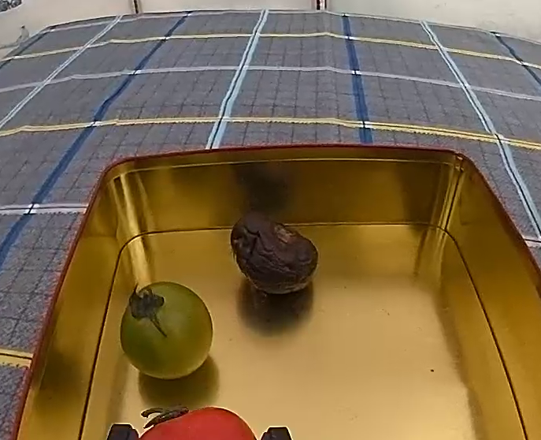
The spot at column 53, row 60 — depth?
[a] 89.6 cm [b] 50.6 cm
b
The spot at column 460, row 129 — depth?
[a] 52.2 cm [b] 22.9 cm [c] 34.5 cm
c
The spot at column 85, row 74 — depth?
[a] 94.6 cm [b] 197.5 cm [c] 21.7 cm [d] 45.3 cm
d
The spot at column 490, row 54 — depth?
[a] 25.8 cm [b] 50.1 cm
b
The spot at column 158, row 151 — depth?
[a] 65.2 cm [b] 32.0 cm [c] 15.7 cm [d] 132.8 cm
b
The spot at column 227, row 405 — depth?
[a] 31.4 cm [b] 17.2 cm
b
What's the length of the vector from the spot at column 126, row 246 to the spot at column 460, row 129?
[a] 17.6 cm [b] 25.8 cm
b
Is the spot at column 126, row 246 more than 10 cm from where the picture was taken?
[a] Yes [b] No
a
